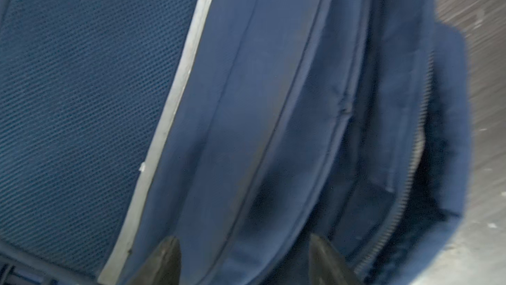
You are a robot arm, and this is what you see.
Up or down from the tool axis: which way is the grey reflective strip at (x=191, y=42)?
up

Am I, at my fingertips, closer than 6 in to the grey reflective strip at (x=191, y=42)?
yep

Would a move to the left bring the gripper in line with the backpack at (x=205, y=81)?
yep

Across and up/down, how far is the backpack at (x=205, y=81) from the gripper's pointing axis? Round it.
left: 2 cm / up: 5 cm

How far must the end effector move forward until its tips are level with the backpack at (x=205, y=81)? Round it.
roughly 4 cm

